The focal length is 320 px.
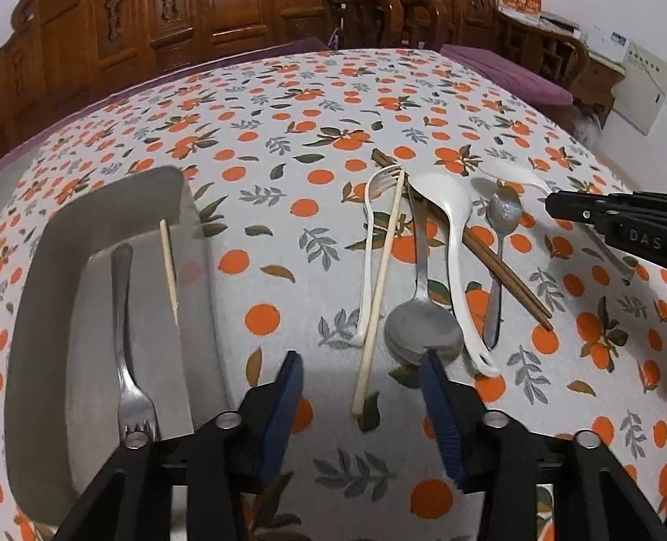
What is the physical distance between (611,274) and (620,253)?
4.1 cm

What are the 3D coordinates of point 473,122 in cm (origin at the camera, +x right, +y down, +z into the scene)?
(16.8, -18.5, 34.2)

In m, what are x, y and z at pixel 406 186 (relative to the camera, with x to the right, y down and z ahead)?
(0.059, -0.069, 0.253)

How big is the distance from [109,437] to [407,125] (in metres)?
0.382

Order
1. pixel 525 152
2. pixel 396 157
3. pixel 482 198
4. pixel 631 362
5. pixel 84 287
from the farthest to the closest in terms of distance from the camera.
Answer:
pixel 525 152 > pixel 396 157 > pixel 482 198 > pixel 84 287 > pixel 631 362

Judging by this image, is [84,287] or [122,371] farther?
[84,287]

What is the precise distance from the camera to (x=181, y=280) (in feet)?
0.442

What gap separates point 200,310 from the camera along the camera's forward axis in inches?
6.09

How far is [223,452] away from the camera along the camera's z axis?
2.60 inches

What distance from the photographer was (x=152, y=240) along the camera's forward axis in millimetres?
219

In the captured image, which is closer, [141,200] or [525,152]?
[141,200]

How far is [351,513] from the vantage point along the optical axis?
0.117 metres

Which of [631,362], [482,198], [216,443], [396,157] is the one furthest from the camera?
[396,157]

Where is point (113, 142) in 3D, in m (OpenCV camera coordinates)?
(-0.305, -0.174, 0.340)

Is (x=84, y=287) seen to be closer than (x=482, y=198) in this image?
Yes

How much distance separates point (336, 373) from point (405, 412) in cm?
4.1

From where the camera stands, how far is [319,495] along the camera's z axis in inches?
4.86

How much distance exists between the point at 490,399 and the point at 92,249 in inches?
11.71

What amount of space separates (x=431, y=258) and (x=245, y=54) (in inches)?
42.73

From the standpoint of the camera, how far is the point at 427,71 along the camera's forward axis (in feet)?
1.544

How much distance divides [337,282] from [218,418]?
128mm

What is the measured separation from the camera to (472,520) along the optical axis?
0.109 metres

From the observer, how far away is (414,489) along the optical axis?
12.3 centimetres
